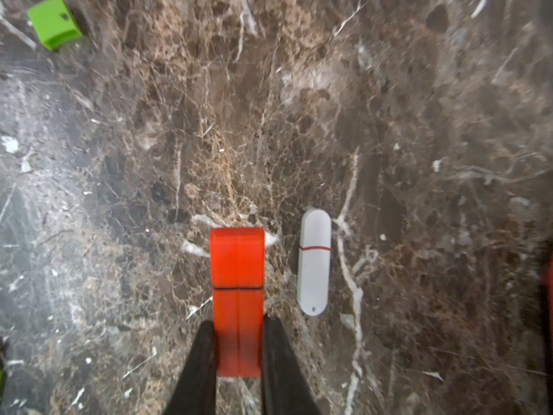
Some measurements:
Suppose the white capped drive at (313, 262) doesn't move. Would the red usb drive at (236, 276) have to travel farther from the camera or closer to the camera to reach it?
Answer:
farther
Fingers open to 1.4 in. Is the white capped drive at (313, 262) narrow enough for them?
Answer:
yep
